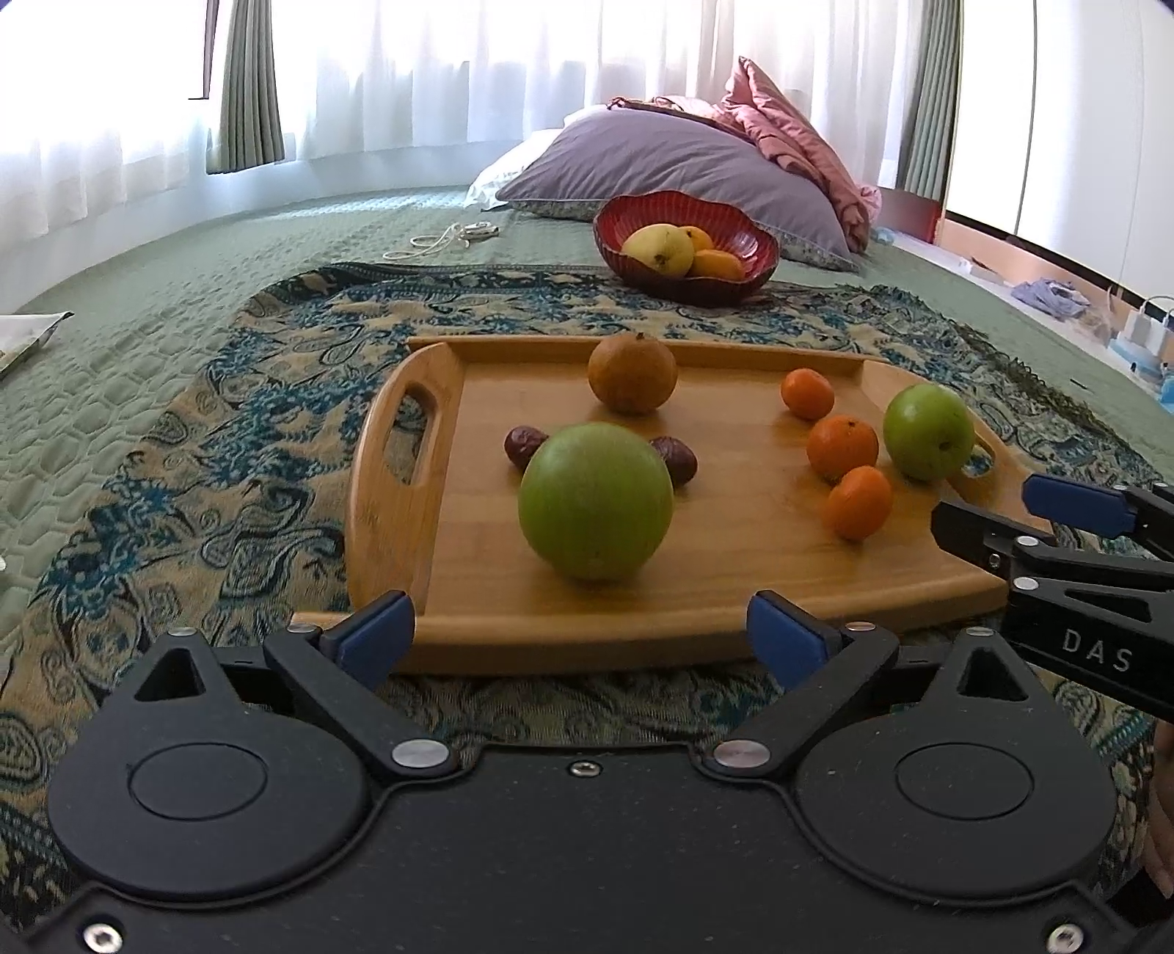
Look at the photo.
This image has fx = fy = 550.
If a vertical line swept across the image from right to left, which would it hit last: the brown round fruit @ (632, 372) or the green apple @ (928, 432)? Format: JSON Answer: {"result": "the brown round fruit"}
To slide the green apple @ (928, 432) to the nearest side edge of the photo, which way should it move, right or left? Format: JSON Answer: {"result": "right"}
